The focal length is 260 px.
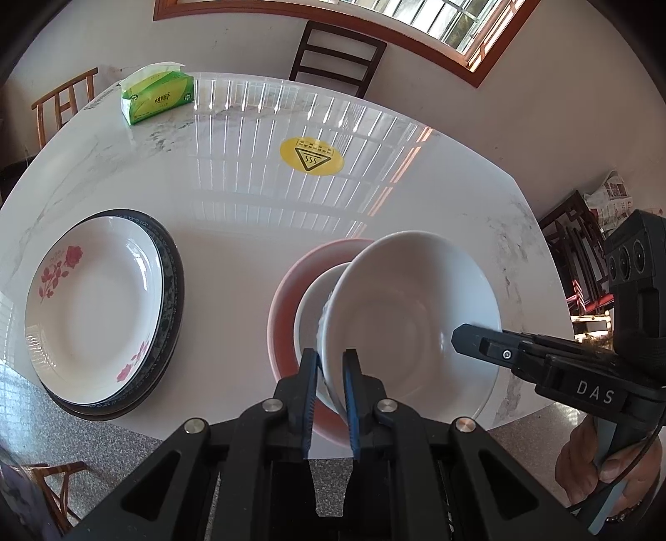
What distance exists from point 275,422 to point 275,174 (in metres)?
0.300

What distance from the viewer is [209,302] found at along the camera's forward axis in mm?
213

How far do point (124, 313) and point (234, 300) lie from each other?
0.347 feet

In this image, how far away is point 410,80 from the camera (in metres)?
0.826

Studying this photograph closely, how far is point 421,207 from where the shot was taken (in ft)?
1.189

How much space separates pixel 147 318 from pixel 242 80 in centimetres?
55.2

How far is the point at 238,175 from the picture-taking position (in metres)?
0.285

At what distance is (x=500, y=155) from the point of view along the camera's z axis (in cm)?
114.0

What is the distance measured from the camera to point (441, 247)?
5.32 inches

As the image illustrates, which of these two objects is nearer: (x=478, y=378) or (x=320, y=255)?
(x=478, y=378)

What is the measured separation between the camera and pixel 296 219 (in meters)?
0.280

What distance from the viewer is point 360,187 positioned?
338 mm

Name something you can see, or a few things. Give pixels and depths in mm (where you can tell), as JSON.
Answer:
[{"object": "large white ribbed bowl", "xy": [412, 316], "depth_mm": 158}, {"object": "dark plate", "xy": [171, 299], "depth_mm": 172}, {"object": "white marble table", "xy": [250, 199], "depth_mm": 273}, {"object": "green tissue pack", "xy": [156, 97]}, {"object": "yellow hot-surface sticker", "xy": [311, 155], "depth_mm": 338}, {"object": "pink plate", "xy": [287, 308], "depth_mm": 155}]

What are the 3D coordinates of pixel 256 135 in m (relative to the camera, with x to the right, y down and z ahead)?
(-0.110, -0.233, 0.330)

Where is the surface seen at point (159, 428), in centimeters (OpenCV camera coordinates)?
(-13.7, 11.5, 15.1)

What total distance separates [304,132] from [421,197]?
0.717 feet

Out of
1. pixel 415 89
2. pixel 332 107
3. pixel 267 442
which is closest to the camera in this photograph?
pixel 267 442

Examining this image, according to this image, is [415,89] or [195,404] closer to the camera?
[195,404]
